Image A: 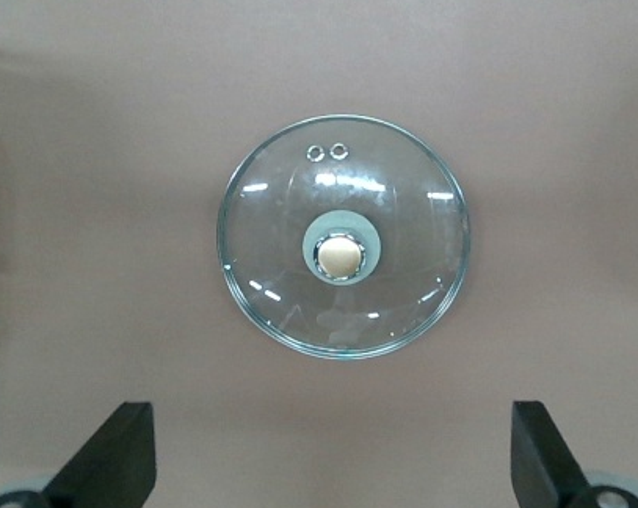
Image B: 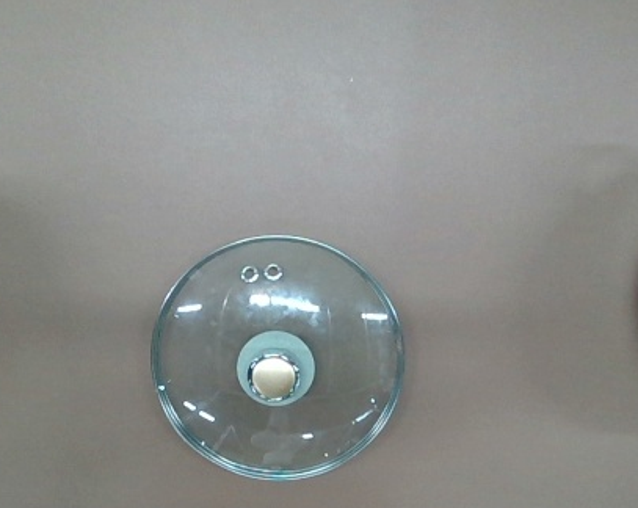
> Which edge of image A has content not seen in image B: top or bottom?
bottom
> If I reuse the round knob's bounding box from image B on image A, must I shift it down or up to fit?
up
